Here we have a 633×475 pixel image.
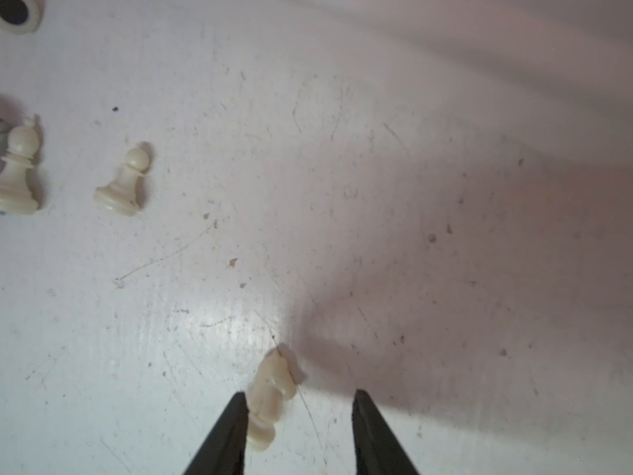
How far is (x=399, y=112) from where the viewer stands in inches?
4.08

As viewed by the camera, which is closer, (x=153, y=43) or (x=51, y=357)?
(x=153, y=43)

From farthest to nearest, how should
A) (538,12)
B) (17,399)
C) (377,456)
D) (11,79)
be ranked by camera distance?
(17,399) > (11,79) > (538,12) > (377,456)

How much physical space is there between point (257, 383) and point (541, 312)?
10.8cm

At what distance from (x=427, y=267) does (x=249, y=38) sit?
0.331ft

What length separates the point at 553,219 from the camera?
102 mm

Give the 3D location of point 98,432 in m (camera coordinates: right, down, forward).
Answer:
(-0.107, 0.090, 0.138)

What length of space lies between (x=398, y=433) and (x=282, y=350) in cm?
5.6

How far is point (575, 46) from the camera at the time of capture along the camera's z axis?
0.307 ft

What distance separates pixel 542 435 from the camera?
0.11 meters

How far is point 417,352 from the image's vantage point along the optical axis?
11.5 cm

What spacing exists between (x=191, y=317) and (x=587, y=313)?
14.8 cm

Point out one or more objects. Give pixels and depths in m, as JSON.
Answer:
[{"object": "white knight", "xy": [274, 397], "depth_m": 0.114}]

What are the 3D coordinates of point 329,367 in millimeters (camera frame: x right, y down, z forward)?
(5, 50, 120)

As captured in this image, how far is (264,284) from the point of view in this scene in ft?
0.39

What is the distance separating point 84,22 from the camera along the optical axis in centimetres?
11.2

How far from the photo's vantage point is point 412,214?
0.11 m

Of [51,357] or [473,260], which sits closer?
[473,260]
